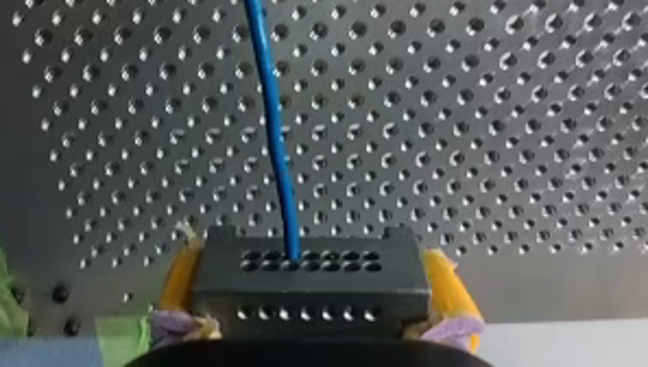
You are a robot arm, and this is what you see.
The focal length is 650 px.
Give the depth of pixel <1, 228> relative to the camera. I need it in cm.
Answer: approximately 39.9 centimeters
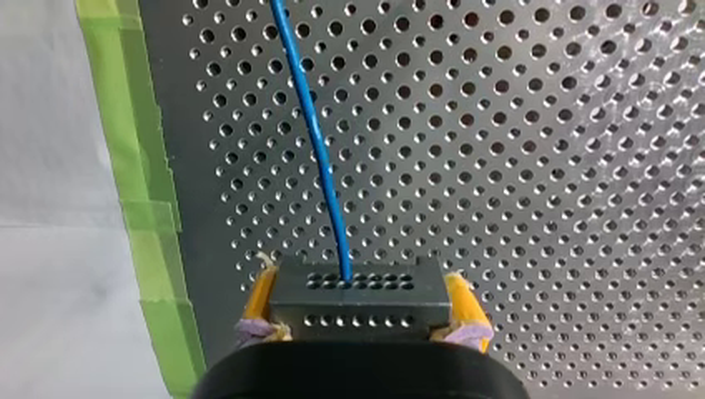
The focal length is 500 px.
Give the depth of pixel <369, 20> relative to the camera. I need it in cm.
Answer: approximately 30.0 centimeters
